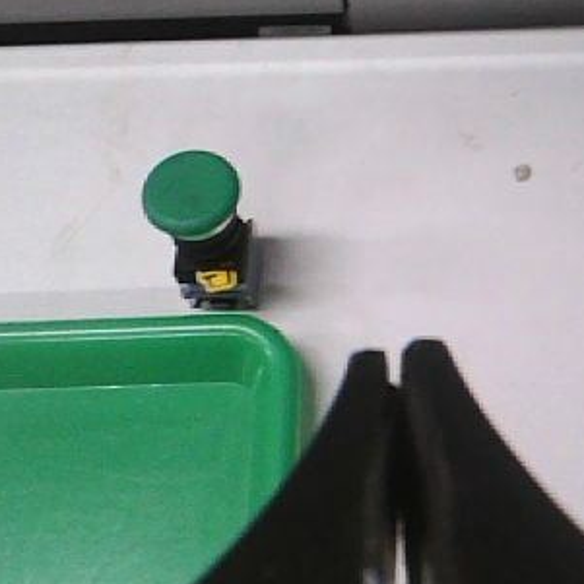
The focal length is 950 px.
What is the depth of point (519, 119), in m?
0.484
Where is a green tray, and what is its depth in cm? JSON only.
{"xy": [10, 482], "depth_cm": 38.7}
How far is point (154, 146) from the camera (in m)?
0.482
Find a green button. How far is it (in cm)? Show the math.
Position in the image: (191, 194)
Endpoints: (142, 195), (237, 195)
Apparent span = 237 - 142 = 95 px
True span ≈ 3.7 cm
Distance from the camera = focal length × true span / apparent span = 950 × 3.7 / 95 = 37.0 cm
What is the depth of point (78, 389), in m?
0.407
